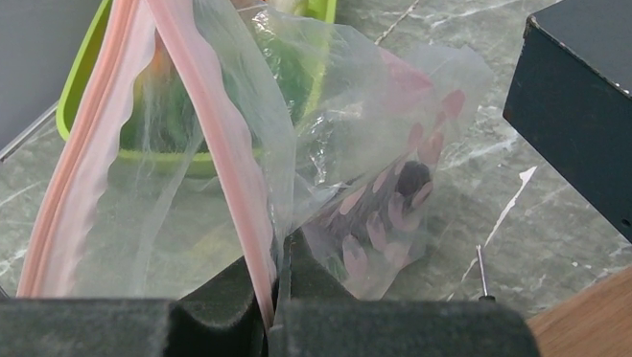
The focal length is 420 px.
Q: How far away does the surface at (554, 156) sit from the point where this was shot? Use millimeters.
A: 142 millimeters
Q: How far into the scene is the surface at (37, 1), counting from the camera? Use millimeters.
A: 494 millimeters
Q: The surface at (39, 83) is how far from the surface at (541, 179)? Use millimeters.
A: 620 millimeters
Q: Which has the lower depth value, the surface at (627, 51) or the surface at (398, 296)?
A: the surface at (627, 51)
